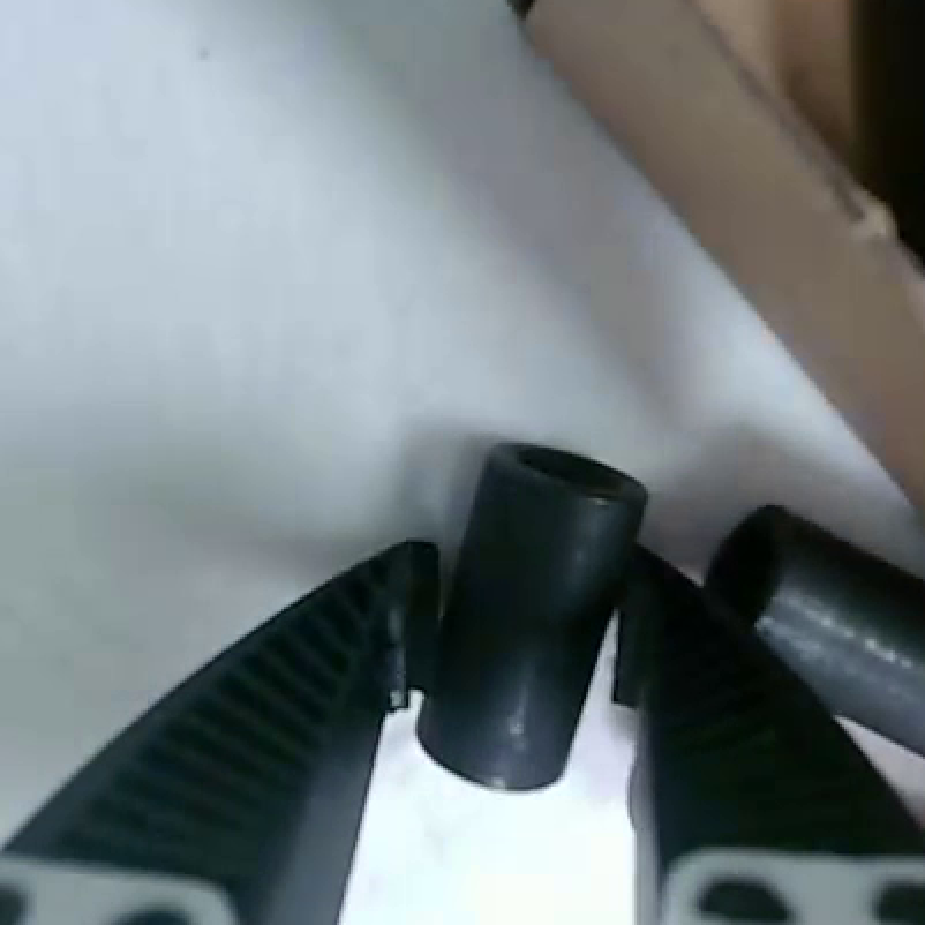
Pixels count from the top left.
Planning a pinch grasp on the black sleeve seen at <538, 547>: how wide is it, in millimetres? I'd estimate 19 mm.
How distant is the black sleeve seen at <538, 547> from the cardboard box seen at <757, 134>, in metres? Around 0.051 m.
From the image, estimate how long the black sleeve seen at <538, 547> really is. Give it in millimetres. Best guess, 44 mm.
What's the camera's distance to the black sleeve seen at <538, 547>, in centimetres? About 12.1 cm.
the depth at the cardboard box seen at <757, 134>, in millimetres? Maybe 105 mm.
